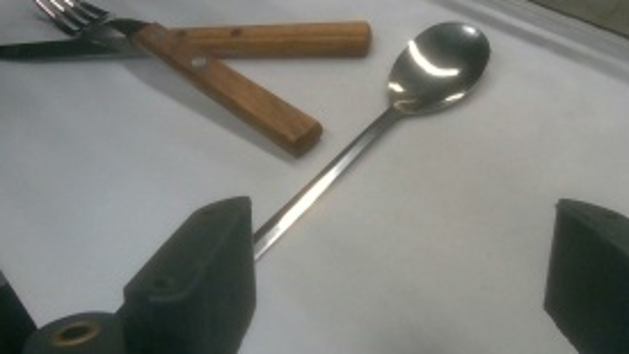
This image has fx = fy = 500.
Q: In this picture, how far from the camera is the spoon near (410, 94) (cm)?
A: The spoon near (410, 94) sits about 20.2 cm away.
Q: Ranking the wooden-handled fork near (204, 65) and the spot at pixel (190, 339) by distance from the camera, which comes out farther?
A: I'd go with the wooden-handled fork near (204, 65).
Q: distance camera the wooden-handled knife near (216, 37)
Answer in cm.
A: Somewhere near 23.6 cm.
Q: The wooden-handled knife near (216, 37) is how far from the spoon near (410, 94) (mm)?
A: The distance is about 95 mm.
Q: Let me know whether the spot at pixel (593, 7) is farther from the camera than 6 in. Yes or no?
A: Yes.
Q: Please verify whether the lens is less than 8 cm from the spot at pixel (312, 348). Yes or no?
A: No.
